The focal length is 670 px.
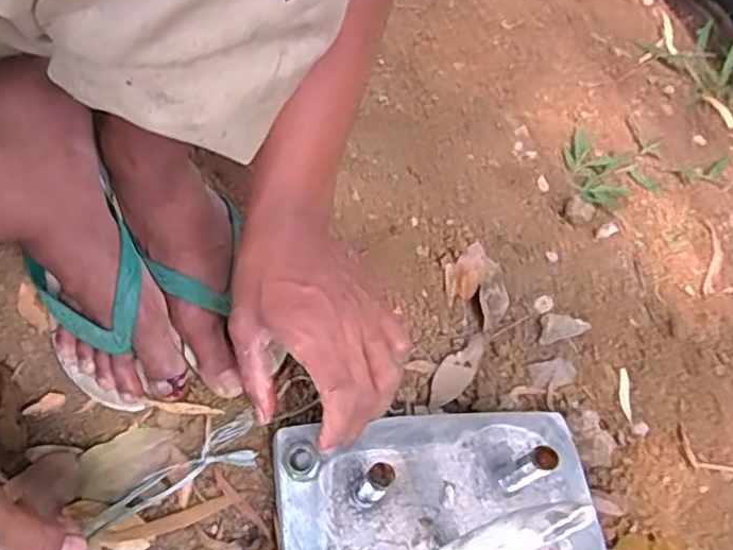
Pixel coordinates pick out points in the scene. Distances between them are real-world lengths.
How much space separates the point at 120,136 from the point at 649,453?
0.494m

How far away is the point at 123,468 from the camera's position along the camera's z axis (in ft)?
1.534

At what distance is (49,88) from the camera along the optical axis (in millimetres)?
425

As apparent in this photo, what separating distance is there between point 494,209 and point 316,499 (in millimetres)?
331

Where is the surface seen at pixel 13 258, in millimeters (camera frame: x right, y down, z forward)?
(-285, -14, 508)

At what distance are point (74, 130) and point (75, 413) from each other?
0.215 m

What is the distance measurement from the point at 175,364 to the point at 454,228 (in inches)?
10.95

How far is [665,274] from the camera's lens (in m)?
0.681

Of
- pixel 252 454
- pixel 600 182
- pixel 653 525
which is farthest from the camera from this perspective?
pixel 600 182

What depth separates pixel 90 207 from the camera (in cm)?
43.6

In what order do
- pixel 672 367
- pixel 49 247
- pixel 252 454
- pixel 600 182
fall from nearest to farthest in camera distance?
pixel 49 247
pixel 252 454
pixel 672 367
pixel 600 182

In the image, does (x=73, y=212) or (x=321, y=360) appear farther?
(x=73, y=212)

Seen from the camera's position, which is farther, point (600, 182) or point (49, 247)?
point (600, 182)

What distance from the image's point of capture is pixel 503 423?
0.482 meters

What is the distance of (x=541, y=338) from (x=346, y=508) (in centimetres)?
25.0

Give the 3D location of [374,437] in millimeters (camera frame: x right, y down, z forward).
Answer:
(3, 111, 449)

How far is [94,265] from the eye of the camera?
0.435 metres

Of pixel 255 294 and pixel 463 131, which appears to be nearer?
pixel 255 294

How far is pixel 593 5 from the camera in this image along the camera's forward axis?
0.825 m

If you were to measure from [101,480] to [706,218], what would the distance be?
0.629 metres

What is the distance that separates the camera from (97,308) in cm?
44.7

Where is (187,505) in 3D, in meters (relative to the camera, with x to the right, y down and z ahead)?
(-0.132, 0.169, 0.464)

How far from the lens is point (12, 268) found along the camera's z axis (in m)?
0.506
